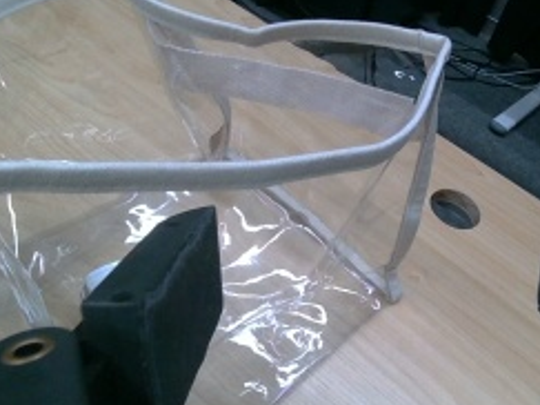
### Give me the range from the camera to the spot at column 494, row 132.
Approx. 165.7 centimetres.

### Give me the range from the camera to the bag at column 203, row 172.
Approx. 14.3 centimetres.

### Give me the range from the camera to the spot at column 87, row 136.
Approx. 43.3 centimetres.

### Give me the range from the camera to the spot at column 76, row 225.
Approx. 37.1 centimetres.

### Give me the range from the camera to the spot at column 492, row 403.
Approx. 31.1 centimetres.

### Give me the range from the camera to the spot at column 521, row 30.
Approx. 193.0 centimetres.

